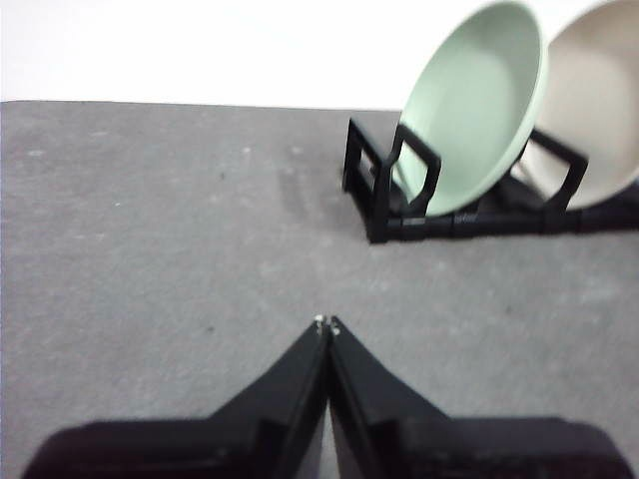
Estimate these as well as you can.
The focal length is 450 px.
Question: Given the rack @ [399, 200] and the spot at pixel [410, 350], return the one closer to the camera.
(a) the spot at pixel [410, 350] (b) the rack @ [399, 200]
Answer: a

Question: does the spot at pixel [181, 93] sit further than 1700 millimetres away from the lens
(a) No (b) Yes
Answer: a

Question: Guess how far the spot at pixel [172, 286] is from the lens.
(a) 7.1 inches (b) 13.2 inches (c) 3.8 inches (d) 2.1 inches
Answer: b

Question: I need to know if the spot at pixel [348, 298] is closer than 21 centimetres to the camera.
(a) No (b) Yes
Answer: a

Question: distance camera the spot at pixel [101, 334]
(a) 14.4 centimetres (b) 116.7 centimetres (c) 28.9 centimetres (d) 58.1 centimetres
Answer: c

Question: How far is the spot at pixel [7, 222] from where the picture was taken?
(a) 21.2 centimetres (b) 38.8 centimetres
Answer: b

